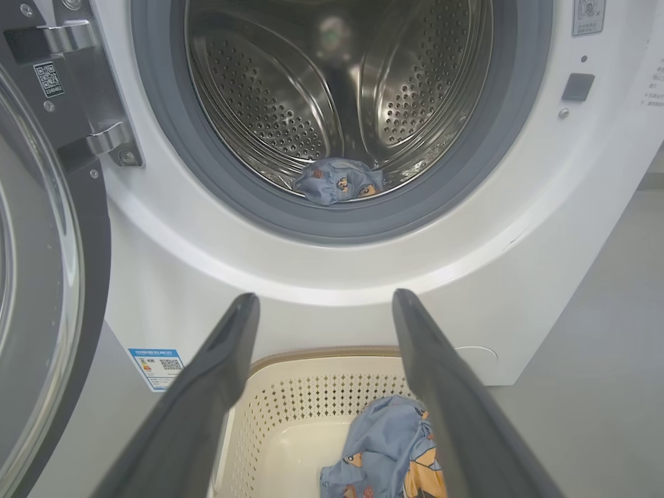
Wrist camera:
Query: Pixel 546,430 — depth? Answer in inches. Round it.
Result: 19in
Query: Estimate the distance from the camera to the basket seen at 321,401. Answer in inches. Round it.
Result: 19in
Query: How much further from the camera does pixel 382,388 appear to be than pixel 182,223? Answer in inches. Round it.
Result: 5in
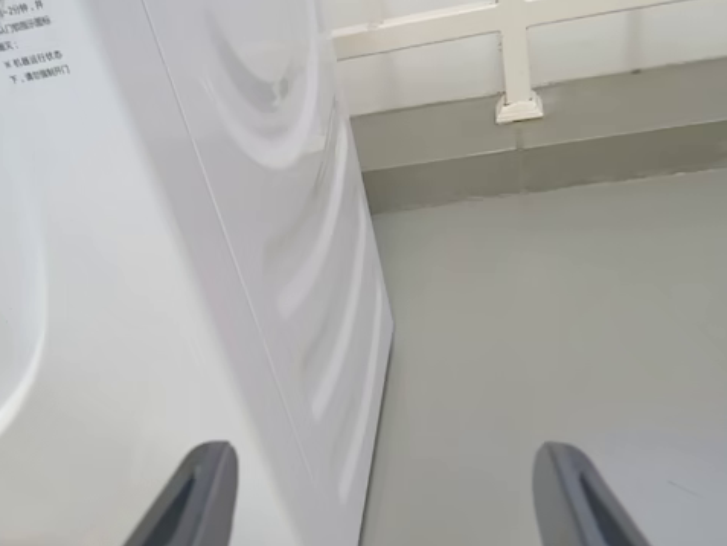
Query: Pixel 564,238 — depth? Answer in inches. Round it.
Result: 40in
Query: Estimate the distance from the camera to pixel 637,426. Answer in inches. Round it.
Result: 27in
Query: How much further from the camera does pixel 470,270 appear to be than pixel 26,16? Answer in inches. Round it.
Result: 26in
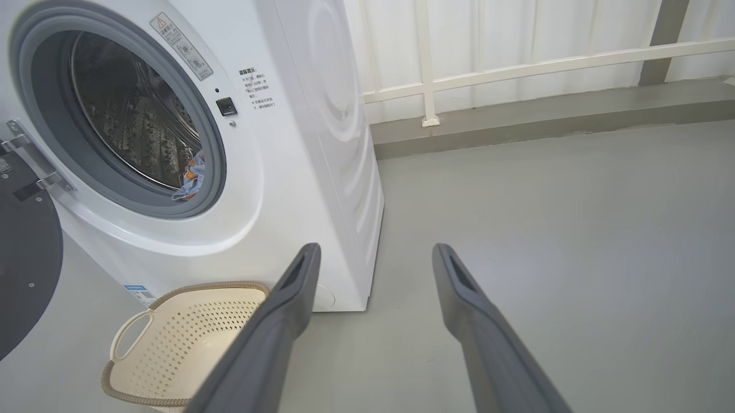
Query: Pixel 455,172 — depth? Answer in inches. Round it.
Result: 39in
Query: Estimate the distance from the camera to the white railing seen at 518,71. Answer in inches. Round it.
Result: 40in
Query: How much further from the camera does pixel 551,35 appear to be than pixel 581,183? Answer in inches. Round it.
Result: 8in
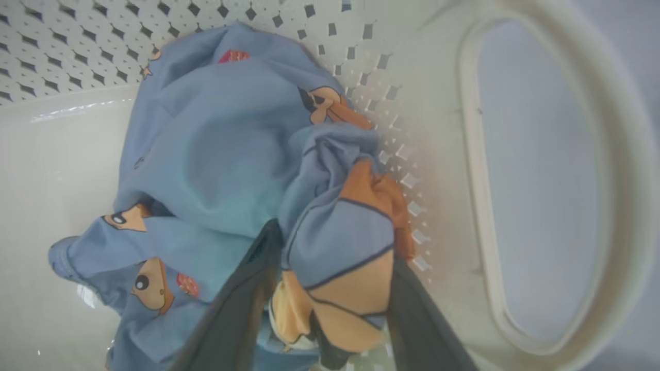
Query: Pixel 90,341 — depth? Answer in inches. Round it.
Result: 6in
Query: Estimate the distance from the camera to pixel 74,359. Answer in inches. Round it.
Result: 6in
